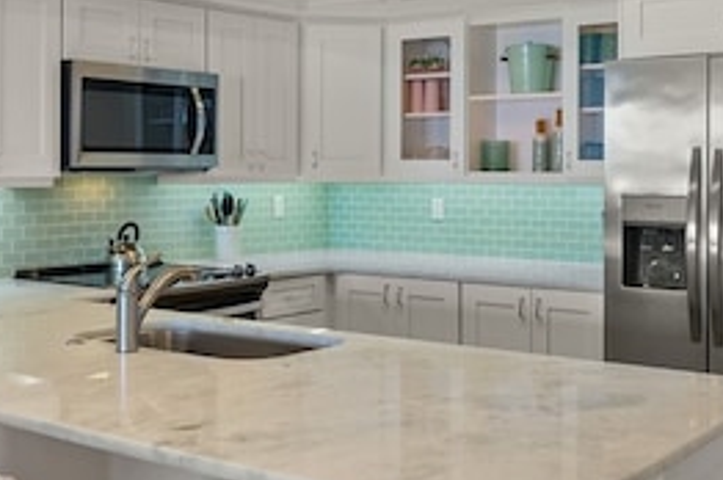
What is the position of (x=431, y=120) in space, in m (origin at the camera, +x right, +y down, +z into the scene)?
(0.36, -0.61, 5.38)

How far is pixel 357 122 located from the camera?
545cm

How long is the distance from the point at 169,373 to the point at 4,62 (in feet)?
6.88

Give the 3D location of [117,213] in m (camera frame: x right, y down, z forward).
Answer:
(-1.11, -0.13, 4.95)

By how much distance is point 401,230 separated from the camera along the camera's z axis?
19.1 ft

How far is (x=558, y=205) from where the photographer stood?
5214 mm

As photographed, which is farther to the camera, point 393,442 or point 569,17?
point 569,17

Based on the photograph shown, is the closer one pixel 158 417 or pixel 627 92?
pixel 158 417

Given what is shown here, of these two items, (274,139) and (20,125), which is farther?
(274,139)

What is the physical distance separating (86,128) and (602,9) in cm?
229

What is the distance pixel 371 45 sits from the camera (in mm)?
5439

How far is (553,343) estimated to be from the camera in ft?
15.3

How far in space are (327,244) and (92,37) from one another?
6.89ft

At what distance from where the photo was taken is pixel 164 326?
3.23 meters

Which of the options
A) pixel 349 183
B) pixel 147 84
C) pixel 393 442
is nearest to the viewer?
pixel 393 442

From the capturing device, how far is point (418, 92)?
5.40 metres

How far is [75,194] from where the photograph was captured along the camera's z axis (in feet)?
15.6

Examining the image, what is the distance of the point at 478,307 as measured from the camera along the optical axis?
4883mm

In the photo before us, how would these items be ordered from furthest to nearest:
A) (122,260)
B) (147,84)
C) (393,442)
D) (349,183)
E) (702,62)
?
1. (349,183)
2. (147,84)
3. (702,62)
4. (122,260)
5. (393,442)

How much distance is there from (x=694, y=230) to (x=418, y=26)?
205 centimetres

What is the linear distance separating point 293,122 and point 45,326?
2.38 m

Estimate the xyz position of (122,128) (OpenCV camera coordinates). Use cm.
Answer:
(-98, -47, 444)

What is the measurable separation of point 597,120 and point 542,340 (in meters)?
1.02
